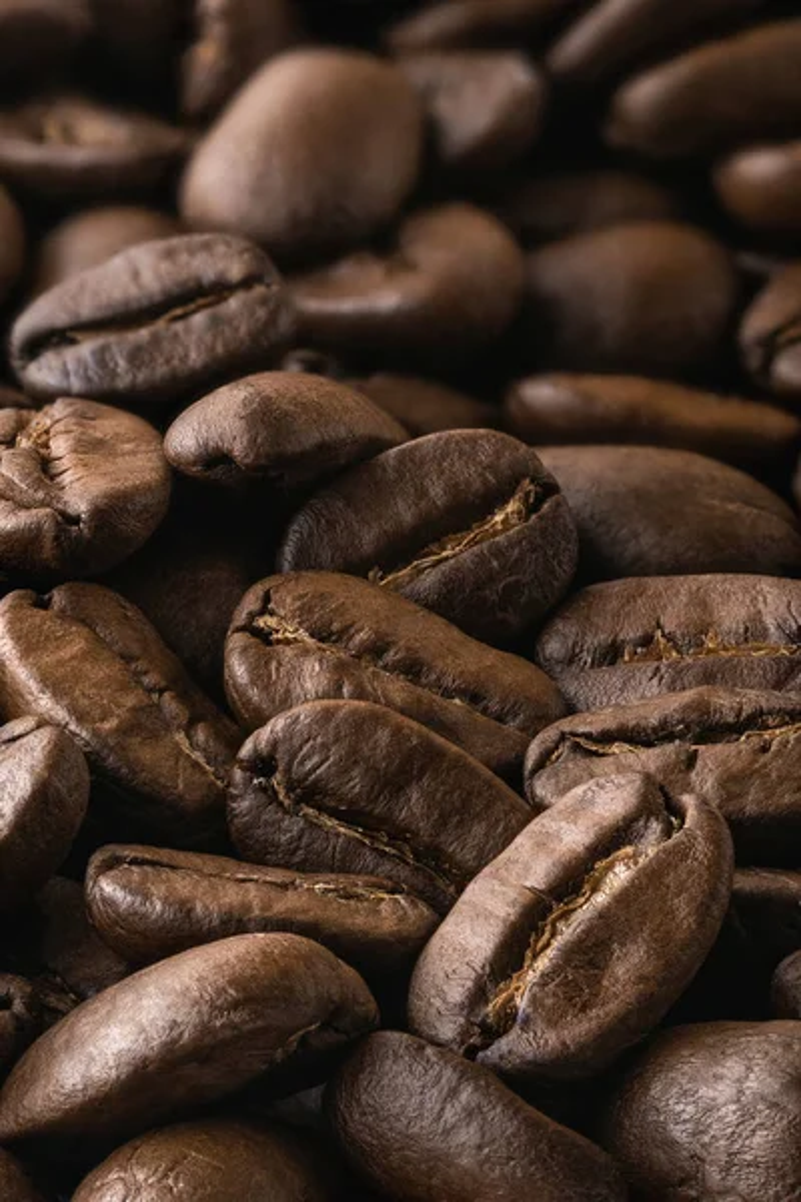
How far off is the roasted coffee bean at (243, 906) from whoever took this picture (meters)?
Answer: Around 0.083 m.
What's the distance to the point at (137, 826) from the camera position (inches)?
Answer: It's about 3.6 in away.
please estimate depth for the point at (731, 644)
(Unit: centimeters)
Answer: Maybe 10.0 cm.
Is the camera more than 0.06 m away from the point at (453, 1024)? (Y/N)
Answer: Y
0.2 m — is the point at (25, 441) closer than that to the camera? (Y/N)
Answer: Y
